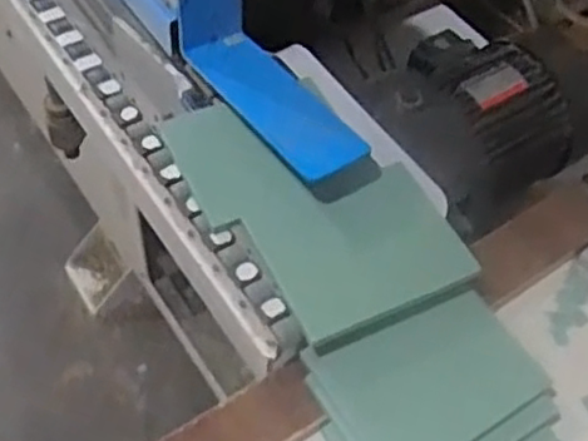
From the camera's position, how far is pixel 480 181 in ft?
3.41

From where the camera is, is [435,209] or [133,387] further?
[133,387]

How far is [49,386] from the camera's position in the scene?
5.659ft

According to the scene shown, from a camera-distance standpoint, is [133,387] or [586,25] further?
[586,25]

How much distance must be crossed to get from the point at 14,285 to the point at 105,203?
1.523 feet

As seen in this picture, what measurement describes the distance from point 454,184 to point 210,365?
752mm

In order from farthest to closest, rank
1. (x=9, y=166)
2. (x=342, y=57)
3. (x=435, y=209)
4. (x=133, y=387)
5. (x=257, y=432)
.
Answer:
(x=9, y=166) > (x=133, y=387) > (x=342, y=57) > (x=435, y=209) > (x=257, y=432)

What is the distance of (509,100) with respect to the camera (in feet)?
3.49

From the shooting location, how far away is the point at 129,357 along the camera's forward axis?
5.756 ft

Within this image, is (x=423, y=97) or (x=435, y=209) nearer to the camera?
(x=435, y=209)

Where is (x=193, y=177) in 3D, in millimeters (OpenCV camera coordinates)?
(-105, -45, 877)

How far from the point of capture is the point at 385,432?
77.7 cm

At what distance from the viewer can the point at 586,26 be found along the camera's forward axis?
222.0 centimetres

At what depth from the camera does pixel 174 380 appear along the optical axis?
1740 mm

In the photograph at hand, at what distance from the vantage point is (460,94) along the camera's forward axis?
1033mm

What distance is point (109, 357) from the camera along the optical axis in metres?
1.75

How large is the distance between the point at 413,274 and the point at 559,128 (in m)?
0.39

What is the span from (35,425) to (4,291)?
45.6cm

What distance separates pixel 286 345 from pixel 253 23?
488mm

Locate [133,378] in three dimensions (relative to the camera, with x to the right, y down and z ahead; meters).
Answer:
(-0.331, 0.327, 1.736)

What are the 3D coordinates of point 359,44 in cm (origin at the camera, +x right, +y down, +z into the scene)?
(9.2, -25.0, 118.5)

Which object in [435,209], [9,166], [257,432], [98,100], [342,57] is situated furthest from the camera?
[9,166]

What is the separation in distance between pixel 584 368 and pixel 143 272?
1.05 m
